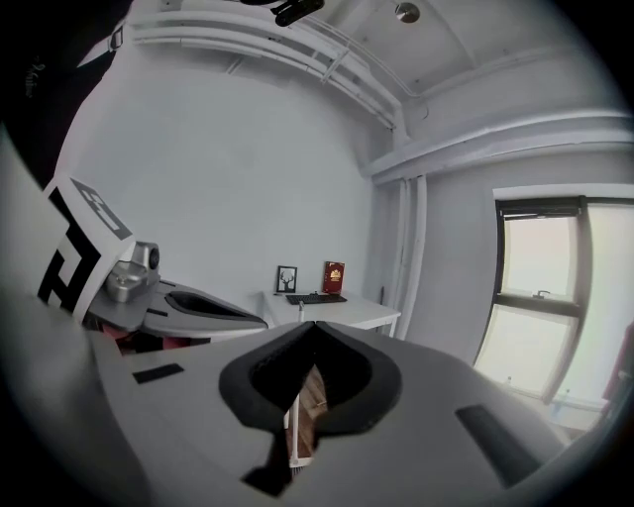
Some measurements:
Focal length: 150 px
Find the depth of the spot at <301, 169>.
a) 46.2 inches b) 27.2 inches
a)

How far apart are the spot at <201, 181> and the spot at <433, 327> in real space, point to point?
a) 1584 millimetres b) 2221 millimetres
b)

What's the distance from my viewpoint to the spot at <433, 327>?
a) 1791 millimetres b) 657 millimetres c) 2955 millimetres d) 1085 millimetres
d)

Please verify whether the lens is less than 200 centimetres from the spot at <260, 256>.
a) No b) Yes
b)

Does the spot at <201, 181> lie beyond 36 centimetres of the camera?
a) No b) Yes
b)

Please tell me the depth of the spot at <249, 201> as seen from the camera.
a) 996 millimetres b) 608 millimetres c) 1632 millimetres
a)

